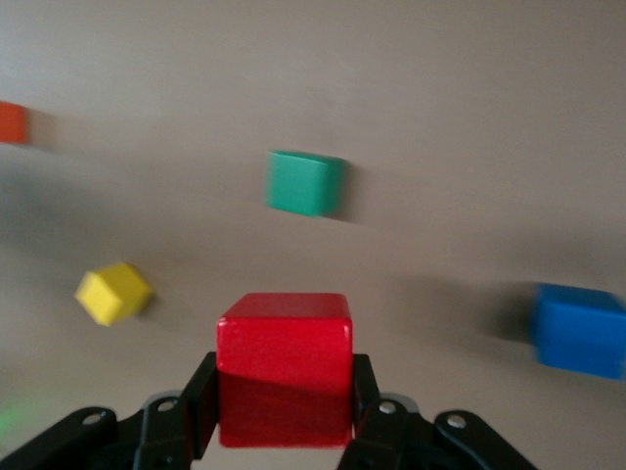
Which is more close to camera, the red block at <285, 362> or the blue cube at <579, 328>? the red block
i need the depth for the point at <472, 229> 31.8 cm
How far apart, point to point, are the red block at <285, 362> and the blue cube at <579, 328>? 23.0 cm
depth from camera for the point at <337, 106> 34.3 cm
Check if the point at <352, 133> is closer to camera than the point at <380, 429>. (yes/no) no
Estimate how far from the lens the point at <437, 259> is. 33.4 cm
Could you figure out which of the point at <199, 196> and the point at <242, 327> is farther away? the point at <199, 196>
